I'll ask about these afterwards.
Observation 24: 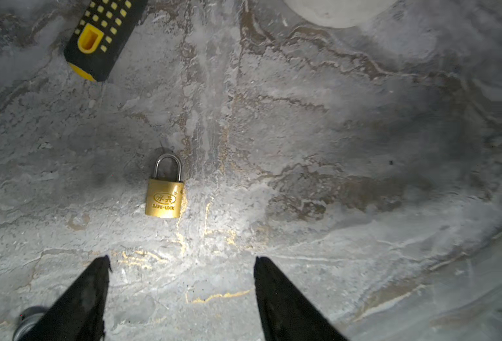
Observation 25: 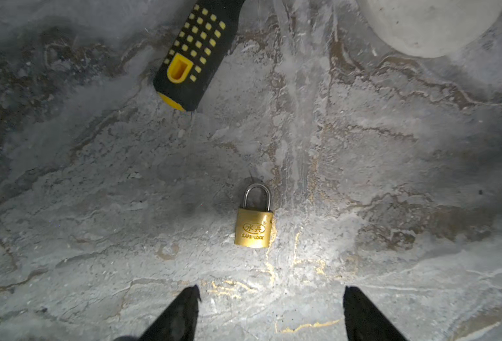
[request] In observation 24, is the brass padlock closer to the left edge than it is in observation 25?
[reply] Yes.
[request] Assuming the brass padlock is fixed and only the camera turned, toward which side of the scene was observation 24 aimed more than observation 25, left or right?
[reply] Right.
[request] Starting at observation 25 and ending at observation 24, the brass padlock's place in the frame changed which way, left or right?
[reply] Left.
